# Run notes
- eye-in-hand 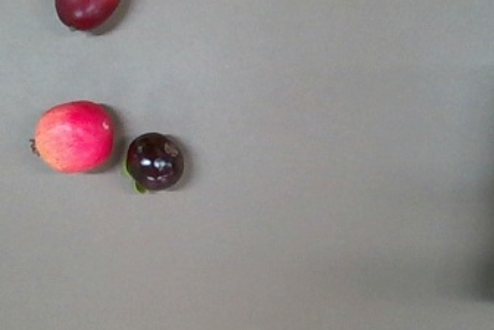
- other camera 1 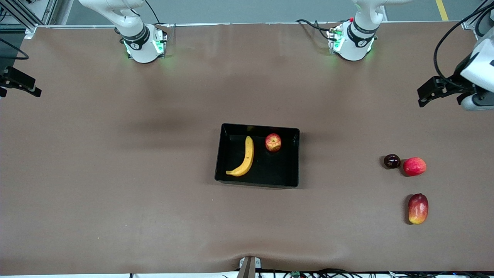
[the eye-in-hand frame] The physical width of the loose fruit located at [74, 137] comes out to 8.1 cm.
